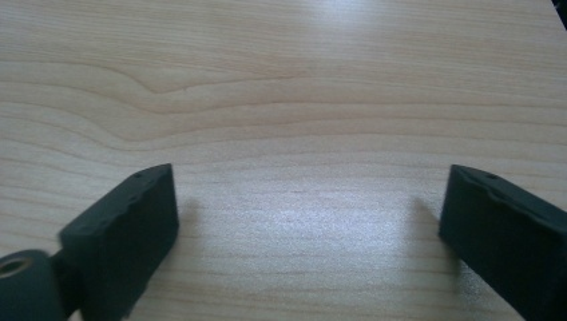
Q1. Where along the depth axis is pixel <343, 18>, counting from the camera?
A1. 14.6 centimetres

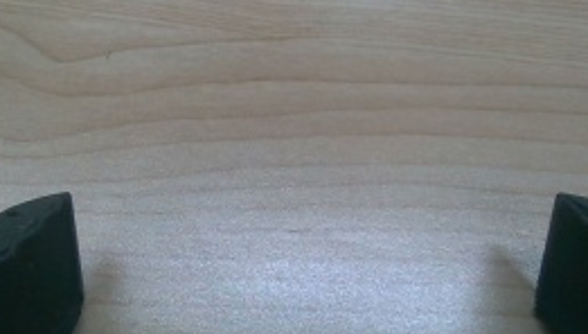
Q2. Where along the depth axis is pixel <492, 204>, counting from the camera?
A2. 11.0 centimetres

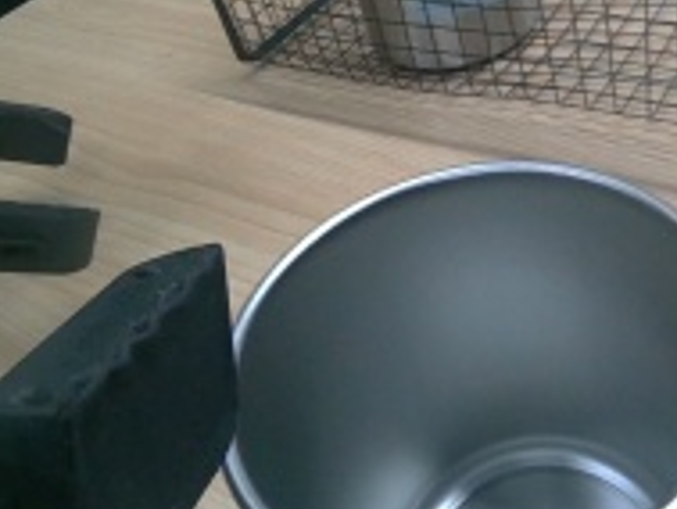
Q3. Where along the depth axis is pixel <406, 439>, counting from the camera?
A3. 18.3 centimetres

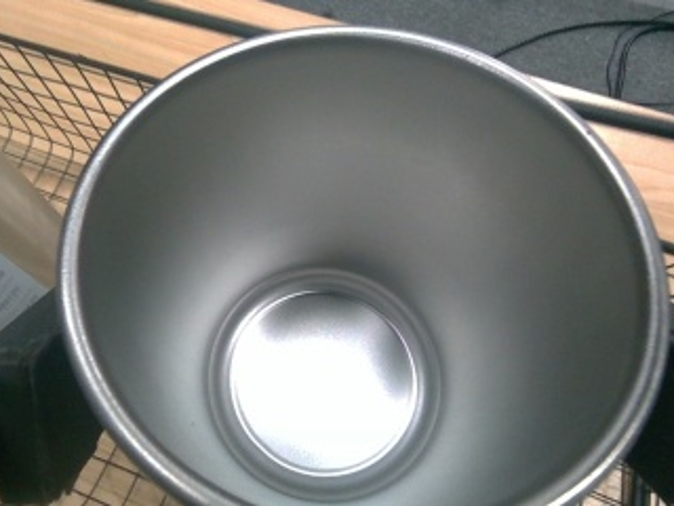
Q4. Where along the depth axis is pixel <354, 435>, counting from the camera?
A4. 10.8 centimetres

